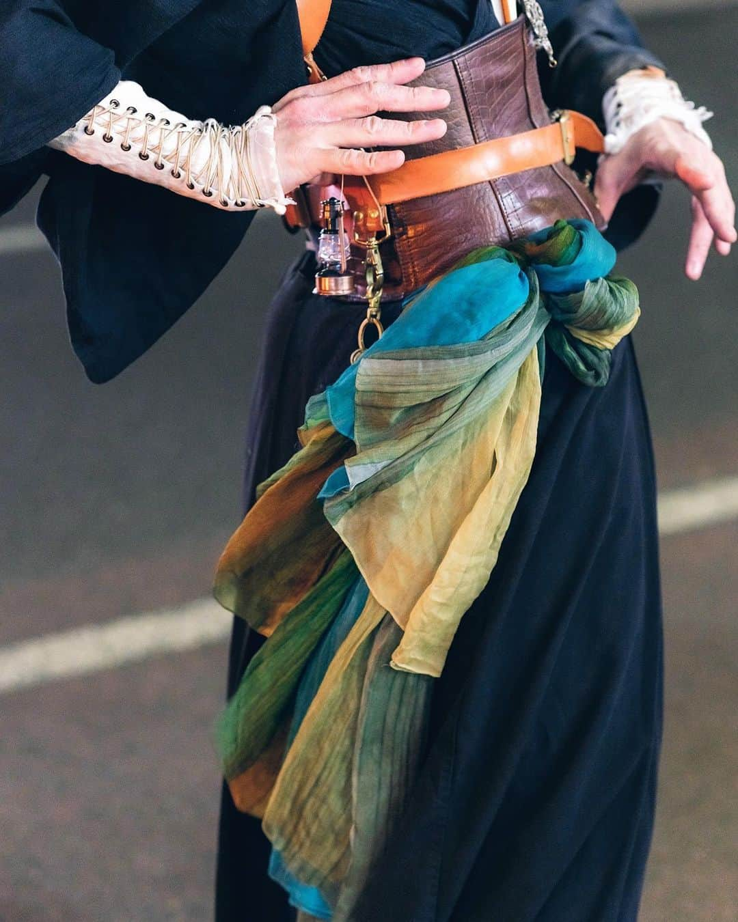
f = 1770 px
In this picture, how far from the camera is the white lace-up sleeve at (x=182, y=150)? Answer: Depth: 1532 millimeters.
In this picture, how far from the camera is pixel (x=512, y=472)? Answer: Depth: 1520 millimeters.
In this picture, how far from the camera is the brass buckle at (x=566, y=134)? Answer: Depth: 1684 millimeters.
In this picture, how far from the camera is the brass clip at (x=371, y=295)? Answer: Depth: 1595 millimeters.
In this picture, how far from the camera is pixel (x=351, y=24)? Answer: Depth: 1552 millimeters.
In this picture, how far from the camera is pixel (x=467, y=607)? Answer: Depth: 1530 millimeters.
